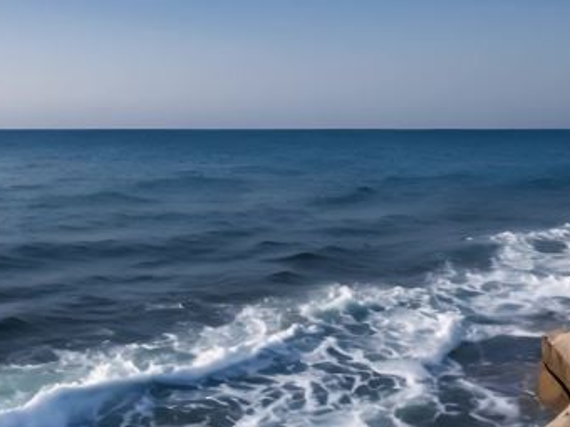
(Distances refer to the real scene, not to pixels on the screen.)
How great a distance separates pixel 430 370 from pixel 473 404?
183 cm

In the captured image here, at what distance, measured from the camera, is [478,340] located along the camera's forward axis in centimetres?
1682

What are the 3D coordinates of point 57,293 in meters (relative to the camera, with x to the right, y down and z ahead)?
(-6.92, 2.48, 18.97)

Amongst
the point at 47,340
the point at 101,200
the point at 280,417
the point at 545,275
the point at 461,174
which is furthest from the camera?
the point at 461,174

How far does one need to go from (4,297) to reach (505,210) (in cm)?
3072

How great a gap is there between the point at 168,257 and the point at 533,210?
25136 millimetres

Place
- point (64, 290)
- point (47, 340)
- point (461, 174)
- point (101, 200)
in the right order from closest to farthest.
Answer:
point (47, 340), point (64, 290), point (101, 200), point (461, 174)

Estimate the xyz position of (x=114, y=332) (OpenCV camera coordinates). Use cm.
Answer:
(-435, 305, 1613)

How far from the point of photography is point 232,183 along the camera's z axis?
2051 inches

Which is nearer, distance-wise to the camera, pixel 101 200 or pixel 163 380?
pixel 163 380

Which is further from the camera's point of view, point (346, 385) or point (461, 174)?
point (461, 174)

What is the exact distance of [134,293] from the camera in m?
19.5

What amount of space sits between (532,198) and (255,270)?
97.2ft

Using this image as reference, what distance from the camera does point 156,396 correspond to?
1274 cm

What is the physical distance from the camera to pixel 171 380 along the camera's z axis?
43.9 feet

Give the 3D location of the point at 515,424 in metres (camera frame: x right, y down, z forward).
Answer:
(3.90, 3.65, 12.20)

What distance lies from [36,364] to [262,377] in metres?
5.00

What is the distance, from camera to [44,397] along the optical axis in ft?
39.2

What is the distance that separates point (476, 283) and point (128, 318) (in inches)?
459

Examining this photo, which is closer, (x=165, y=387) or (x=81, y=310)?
(x=165, y=387)

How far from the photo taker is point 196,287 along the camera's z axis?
20.6 meters

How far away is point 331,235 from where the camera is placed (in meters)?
30.0

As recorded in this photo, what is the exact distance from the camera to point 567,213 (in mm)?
39646
